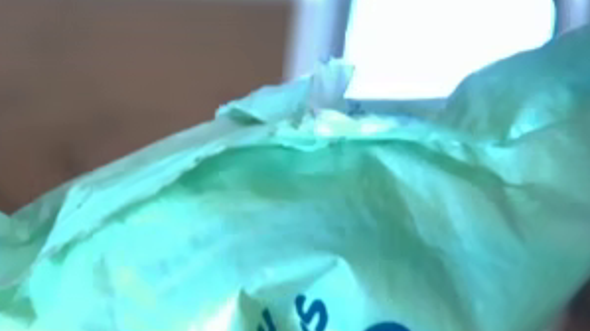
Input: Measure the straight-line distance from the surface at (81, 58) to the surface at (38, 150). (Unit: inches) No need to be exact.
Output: 2 inches
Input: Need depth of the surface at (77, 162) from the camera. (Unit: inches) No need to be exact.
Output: 12 inches
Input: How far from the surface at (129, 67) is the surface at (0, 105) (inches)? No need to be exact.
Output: 3 inches
